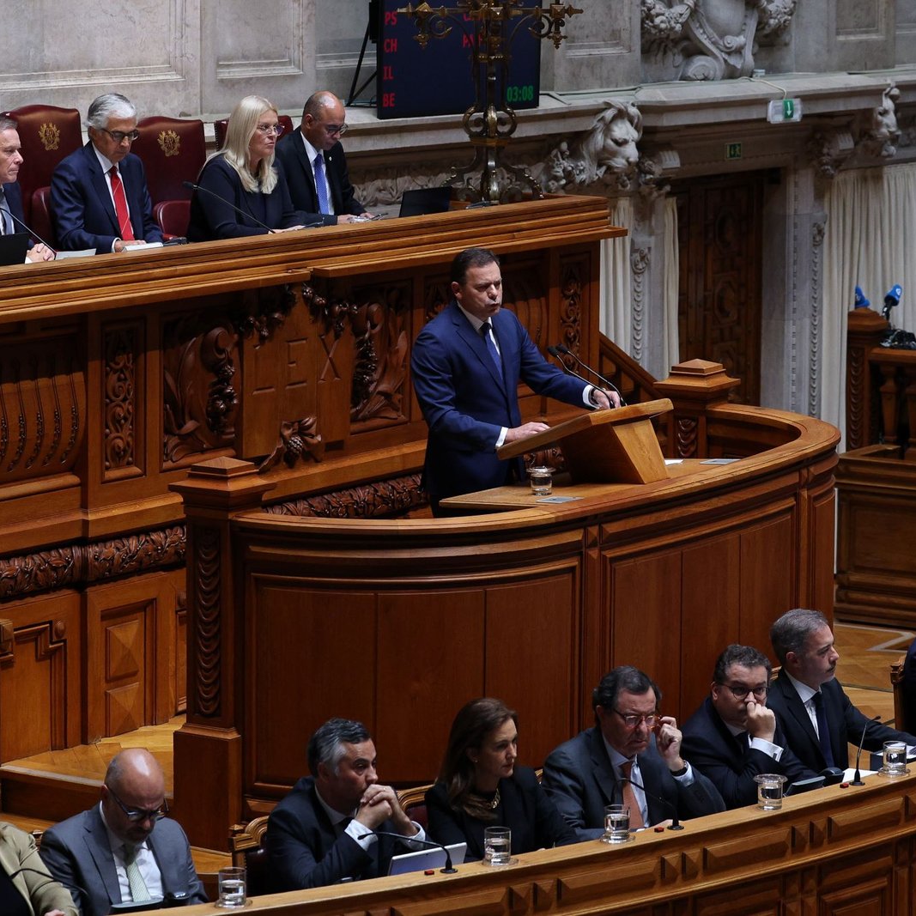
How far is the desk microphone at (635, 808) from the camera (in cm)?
1087.5
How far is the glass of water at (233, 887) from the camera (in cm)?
883.6
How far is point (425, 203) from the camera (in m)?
15.289
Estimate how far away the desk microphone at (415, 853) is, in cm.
974.2
